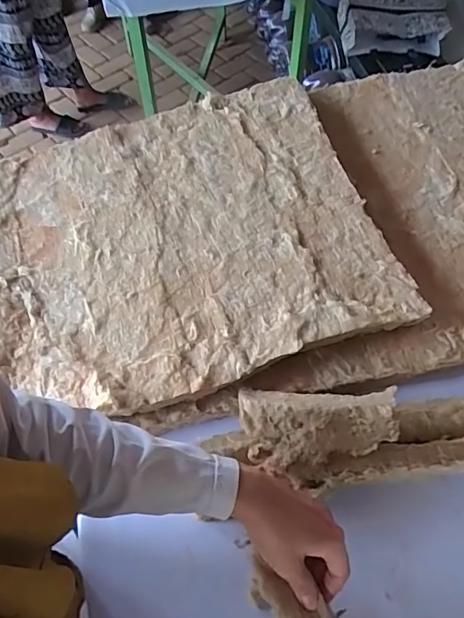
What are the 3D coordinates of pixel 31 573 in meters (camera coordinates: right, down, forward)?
(-0.115, 0.152, 0.277)

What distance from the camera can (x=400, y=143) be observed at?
0.786 m

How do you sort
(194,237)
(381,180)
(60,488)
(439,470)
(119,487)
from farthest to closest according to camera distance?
1. (381,180)
2. (194,237)
3. (439,470)
4. (119,487)
5. (60,488)

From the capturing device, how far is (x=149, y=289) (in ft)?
2.019

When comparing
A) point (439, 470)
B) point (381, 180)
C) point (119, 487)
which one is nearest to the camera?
point (119, 487)

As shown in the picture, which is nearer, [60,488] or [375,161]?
[60,488]

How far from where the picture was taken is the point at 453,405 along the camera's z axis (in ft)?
1.787

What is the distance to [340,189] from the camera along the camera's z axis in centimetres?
69.2

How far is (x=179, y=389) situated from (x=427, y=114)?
0.635m

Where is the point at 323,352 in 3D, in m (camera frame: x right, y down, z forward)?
(0.109, 0.053, 0.589)

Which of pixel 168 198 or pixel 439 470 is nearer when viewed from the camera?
pixel 439 470

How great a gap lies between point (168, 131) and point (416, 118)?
1.353ft

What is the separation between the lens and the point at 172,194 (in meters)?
0.705

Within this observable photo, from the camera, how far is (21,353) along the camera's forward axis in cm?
57.3

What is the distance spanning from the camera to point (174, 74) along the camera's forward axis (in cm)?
229.9

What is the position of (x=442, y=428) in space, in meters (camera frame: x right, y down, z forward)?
(0.231, 0.131, 0.543)

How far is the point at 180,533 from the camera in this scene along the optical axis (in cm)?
50.3

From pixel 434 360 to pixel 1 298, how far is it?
54.0 centimetres

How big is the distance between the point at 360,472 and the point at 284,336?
0.164m

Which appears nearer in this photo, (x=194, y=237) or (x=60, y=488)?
(x=60, y=488)

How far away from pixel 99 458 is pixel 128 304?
0.264 meters

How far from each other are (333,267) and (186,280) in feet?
0.623

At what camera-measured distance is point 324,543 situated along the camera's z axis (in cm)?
40.2
